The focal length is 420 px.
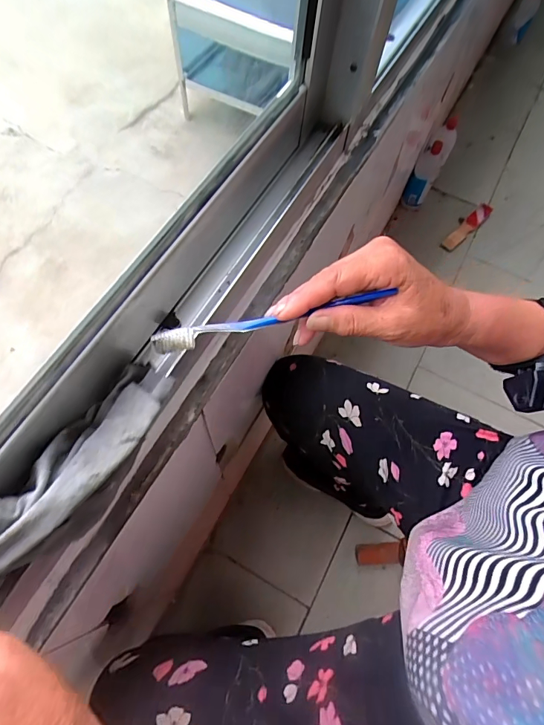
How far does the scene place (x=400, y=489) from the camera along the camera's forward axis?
1.670 ft

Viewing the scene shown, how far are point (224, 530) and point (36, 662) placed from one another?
68.4cm

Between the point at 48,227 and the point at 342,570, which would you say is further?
the point at 48,227

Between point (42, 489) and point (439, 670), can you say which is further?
point (439, 670)

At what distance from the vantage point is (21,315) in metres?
1.343

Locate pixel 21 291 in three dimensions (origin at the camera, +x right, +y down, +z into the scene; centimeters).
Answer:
(-82.5, -23.3, 138.4)

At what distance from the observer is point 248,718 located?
14.46 inches

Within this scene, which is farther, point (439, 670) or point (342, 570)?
point (342, 570)

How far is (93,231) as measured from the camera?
4.918 ft

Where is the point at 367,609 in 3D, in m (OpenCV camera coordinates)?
(0.185, 0.478, 0.815)

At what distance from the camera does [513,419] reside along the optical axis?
1038 mm

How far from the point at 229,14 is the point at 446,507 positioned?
1773 millimetres

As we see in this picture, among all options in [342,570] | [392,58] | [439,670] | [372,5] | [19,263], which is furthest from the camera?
[19,263]

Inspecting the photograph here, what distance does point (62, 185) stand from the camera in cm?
154.7

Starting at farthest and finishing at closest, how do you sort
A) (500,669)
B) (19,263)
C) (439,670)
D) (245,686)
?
(19,263) > (245,686) > (439,670) > (500,669)

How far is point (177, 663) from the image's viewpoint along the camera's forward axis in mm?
402

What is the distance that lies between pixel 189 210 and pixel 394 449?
358mm

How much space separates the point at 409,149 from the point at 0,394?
1316 millimetres

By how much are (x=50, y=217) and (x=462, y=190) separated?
56.41 inches

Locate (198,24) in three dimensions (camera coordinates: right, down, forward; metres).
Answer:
(-0.272, -1.256, 1.565)

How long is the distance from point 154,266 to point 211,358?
0.102 metres

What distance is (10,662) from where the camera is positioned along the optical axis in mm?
193

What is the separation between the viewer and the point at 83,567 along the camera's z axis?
305 mm
